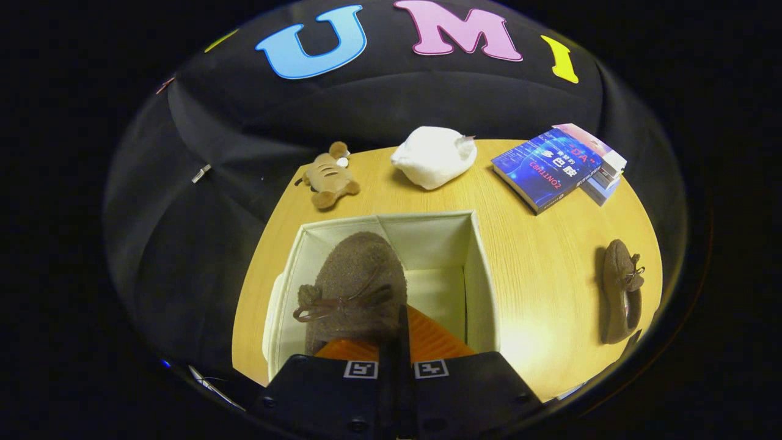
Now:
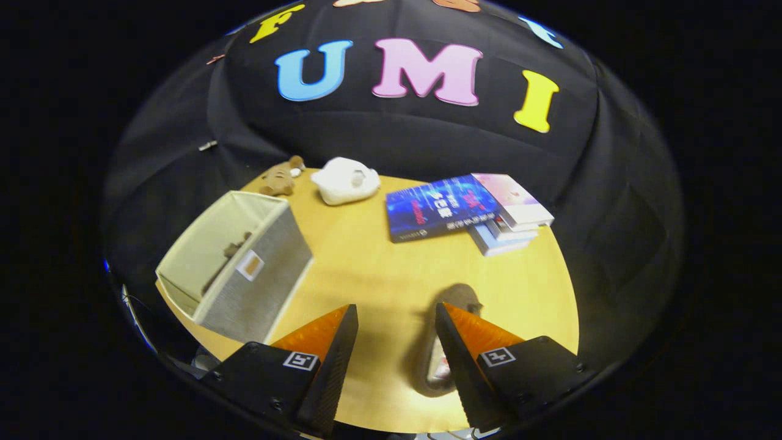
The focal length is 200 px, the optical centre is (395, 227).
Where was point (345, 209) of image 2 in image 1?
[451, 189]
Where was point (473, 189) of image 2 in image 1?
[571, 142]
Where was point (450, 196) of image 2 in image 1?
[560, 153]
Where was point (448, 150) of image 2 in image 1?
[509, 103]
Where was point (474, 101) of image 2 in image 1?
[519, 57]
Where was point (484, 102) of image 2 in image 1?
[526, 59]
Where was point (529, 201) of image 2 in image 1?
[606, 148]
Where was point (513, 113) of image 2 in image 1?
[551, 68]
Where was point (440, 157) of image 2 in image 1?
[504, 112]
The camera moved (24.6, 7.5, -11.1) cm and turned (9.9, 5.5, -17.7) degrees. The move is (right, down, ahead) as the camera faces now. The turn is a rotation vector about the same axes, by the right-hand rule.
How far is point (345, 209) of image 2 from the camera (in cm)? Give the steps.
Match in image 1: (451, 189)
Lens distortion: too large to triangulate
Estimated depth ≈ 55.7 cm
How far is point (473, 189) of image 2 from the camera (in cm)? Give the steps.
Match in image 1: (571, 142)
Lens distortion: too large to triangulate
Estimated depth ≈ 48.8 cm
